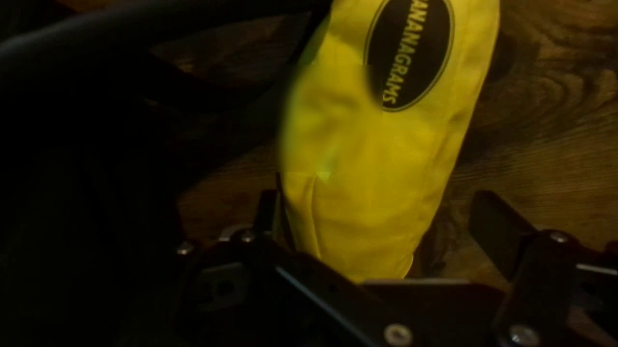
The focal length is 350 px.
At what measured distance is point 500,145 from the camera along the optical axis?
0.638ft

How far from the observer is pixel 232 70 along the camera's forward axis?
0.189 m

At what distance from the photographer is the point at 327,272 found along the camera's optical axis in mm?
90

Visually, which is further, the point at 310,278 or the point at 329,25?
the point at 329,25

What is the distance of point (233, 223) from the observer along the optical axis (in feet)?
0.731

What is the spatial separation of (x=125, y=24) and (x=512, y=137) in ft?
0.615

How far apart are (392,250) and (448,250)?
69 millimetres

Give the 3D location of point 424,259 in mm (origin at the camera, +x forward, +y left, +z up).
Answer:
(223, -71, -54)

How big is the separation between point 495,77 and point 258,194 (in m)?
0.145

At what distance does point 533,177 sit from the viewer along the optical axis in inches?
7.86

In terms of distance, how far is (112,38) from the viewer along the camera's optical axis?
96 mm

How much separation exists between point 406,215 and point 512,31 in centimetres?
10.5

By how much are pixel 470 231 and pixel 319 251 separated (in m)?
0.070

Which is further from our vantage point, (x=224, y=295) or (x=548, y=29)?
(x=548, y=29)

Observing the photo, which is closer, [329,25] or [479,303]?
[479,303]

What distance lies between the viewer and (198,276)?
0.332ft

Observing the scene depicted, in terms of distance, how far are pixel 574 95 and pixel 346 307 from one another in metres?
0.181

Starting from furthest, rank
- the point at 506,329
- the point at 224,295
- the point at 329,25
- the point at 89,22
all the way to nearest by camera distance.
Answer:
the point at 329,25, the point at 224,295, the point at 89,22, the point at 506,329

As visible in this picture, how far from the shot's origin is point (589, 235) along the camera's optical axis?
21.0cm

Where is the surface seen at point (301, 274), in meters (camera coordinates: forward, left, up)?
(0.089, 0.003, -0.025)

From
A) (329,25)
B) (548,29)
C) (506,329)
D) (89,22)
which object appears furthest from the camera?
(548,29)

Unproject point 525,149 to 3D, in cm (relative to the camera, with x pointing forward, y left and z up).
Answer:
(19.4, -11.7, 1.4)

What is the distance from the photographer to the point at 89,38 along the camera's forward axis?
0.094 meters
